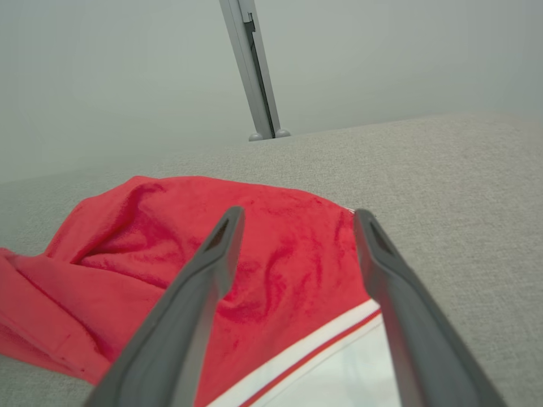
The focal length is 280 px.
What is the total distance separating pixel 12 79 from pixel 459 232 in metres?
0.979

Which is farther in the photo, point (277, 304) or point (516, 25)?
point (516, 25)

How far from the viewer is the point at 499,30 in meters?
0.491

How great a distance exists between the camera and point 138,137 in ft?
2.513

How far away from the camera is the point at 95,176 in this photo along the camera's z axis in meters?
0.446

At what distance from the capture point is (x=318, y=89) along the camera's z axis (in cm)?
62.5

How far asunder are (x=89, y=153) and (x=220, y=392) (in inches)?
33.73

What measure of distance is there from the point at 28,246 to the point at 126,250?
15.2 centimetres

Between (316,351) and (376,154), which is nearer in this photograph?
(316,351)

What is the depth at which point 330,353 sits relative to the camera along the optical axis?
0.161 metres

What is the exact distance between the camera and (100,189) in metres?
0.393

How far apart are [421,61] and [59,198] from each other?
695mm

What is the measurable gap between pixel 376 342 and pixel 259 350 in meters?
0.071

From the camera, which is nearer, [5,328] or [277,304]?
[277,304]

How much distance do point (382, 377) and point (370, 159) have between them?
22.4cm

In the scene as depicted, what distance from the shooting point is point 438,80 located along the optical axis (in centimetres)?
57.2

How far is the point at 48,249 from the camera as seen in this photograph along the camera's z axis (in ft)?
0.896

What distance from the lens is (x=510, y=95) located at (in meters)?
0.565

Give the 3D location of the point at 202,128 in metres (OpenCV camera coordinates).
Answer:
(-0.176, -0.192, 0.727)

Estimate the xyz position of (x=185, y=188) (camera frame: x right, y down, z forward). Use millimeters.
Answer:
(-75, -13, 252)

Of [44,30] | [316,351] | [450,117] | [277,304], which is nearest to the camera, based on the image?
[316,351]

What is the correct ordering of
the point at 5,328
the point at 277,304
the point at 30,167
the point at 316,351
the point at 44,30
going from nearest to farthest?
the point at 316,351 < the point at 277,304 < the point at 5,328 < the point at 44,30 < the point at 30,167

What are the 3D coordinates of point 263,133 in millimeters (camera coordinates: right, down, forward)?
(-20, -181, 720)
